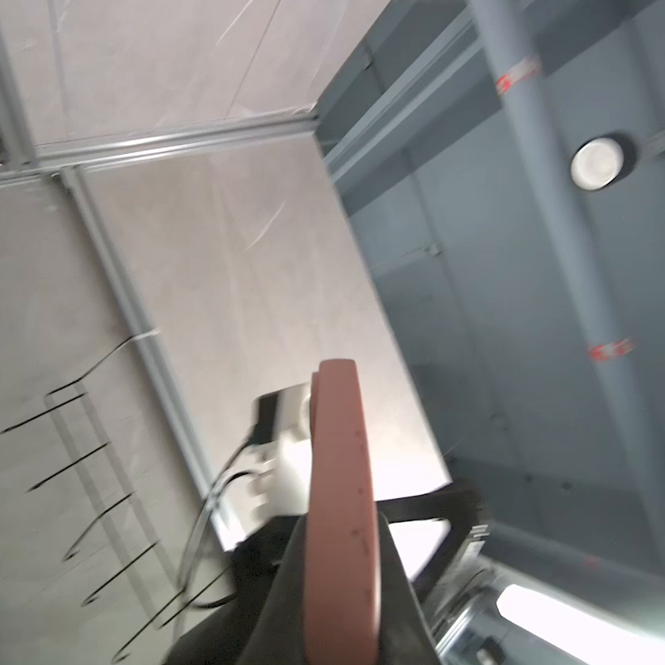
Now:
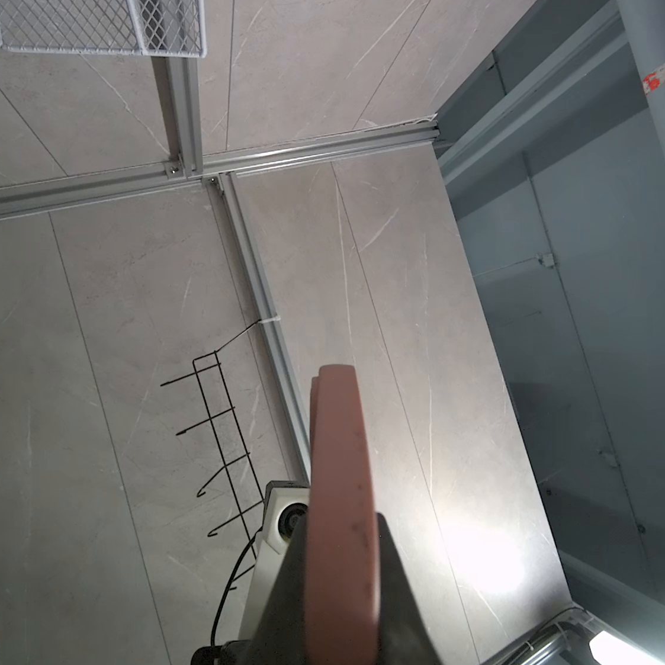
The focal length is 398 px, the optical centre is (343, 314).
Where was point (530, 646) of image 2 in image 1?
[450, 617]
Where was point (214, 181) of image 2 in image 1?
[57, 177]
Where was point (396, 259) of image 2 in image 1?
[286, 255]
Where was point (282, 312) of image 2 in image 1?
[160, 324]
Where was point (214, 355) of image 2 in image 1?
[76, 385]
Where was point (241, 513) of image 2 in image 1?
[127, 565]
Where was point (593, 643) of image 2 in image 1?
[499, 599]
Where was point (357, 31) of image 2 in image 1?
[213, 2]
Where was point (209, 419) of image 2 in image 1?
[74, 463]
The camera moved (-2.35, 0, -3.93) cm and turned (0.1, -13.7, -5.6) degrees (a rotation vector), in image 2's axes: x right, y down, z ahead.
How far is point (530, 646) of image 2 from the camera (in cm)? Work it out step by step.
Match in image 1: (450, 617)
Lens distortion: small, but non-square pixels can throw off triangulation
Depth: about 80.1 cm
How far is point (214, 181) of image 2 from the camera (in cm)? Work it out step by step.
Match in image 1: (57, 177)
Lens distortion: small, but non-square pixels can throw off triangulation
Depth: about 74.0 cm
